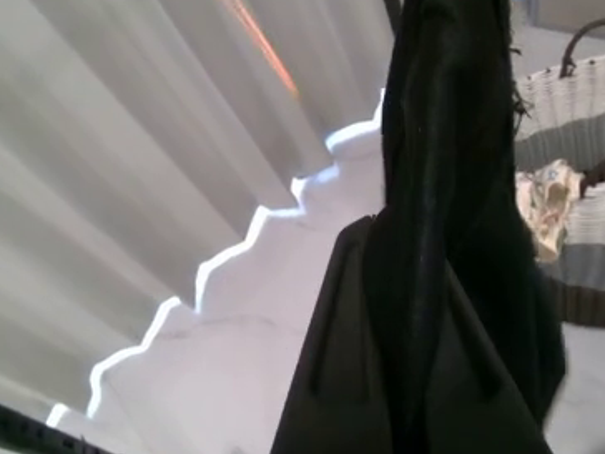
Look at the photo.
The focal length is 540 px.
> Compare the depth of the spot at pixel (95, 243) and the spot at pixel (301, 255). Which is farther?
The spot at pixel (301, 255)
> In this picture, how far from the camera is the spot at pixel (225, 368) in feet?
Approximately 4.6 ft
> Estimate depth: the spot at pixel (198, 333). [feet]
Approximately 4.9 ft
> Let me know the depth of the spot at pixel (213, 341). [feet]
Approximately 4.8 ft
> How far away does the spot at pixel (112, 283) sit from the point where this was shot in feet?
Approximately 4.6 ft
